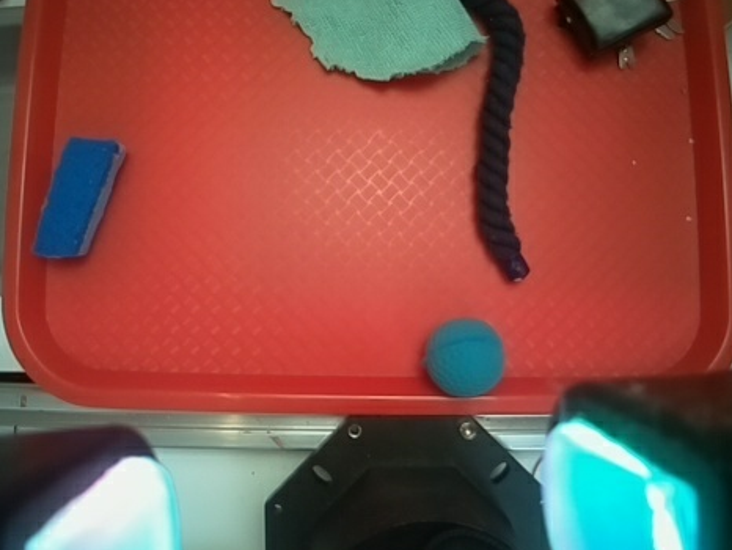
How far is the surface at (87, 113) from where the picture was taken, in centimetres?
~30 centimetres
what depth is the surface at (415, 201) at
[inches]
~12 inches
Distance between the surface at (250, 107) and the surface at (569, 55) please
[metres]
~0.19 metres
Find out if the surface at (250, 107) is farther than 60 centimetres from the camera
no
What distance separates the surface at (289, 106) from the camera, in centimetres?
~30 centimetres
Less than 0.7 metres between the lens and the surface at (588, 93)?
yes
